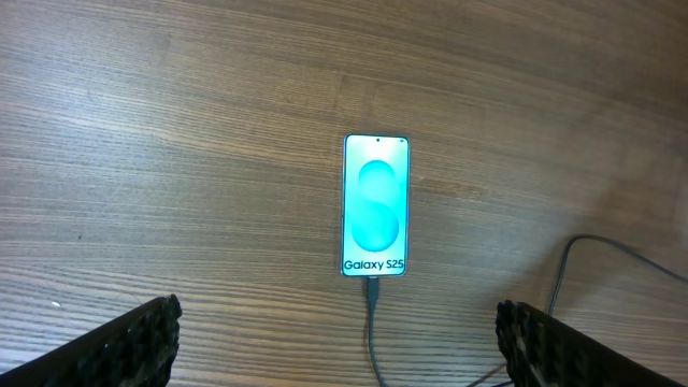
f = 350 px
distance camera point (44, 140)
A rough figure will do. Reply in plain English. The distance between the lens and point (44, 140) is 29 cm.
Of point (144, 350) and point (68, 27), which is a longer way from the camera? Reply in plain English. Comparing point (144, 350) with point (68, 27), the object at greater depth is point (68, 27).
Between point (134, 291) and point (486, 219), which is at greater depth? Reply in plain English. Out of point (134, 291) and point (486, 219), the one further from the camera is point (486, 219).
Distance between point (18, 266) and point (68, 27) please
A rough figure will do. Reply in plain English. The distance from point (18, 266) to point (68, 27) is 21 cm.
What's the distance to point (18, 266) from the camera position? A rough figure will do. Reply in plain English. The camera is separated from point (18, 266) by 29 cm.
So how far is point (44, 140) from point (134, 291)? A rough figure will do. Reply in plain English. The distance from point (44, 140) to point (134, 291) is 15 cm.
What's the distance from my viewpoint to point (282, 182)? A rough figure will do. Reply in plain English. Looking through the camera, point (282, 182) is about 34 cm away.
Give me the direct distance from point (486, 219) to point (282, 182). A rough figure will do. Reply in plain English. distance from point (486, 219) to point (282, 182) is roughly 23 cm
